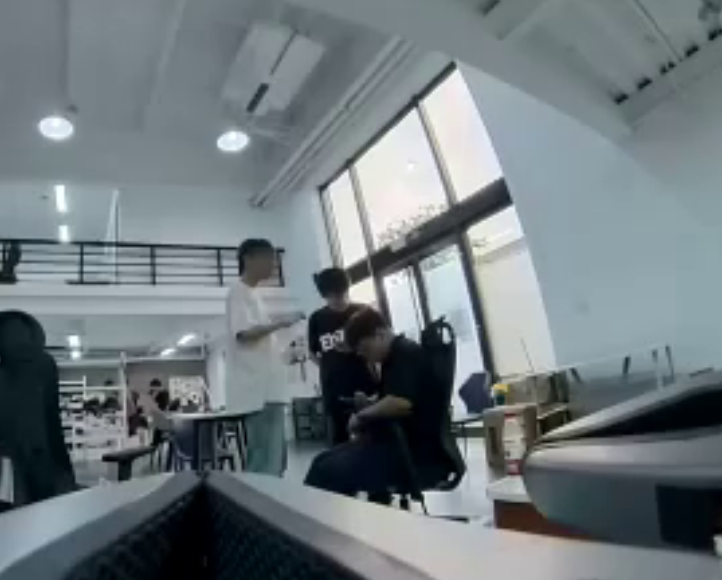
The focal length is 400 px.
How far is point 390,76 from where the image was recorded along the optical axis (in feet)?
18.214

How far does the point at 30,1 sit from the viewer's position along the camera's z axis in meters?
3.354

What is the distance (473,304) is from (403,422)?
351.0 centimetres

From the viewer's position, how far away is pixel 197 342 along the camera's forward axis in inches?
291.01

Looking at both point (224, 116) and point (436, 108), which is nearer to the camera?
point (436, 108)

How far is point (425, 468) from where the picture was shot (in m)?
1.903

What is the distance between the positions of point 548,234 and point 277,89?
4.244 m

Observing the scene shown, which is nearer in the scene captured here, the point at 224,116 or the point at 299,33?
the point at 299,33

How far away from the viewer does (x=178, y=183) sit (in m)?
7.010

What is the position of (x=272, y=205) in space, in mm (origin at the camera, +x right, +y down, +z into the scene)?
(-1795, -1797, 8375)

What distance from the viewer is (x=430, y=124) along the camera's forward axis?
572.0cm

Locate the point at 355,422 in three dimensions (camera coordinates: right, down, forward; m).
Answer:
(-0.006, 0.642, 1.987)

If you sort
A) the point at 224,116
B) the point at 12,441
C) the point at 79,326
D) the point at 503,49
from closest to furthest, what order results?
the point at 12,441
the point at 503,49
the point at 79,326
the point at 224,116

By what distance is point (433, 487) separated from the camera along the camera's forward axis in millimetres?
1908

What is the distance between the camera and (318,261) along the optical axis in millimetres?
7422

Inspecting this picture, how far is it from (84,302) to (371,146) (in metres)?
5.327

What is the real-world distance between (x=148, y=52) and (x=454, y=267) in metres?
5.359

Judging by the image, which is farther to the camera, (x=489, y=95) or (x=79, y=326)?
(x=79, y=326)

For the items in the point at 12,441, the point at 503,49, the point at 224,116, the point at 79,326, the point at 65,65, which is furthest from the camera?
the point at 224,116

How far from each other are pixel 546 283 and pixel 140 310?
5.632m

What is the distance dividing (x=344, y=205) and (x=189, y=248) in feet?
9.639

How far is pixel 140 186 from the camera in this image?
6.579 m

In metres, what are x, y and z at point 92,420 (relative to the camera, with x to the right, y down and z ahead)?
(-4.325, 2.314, 5.612)
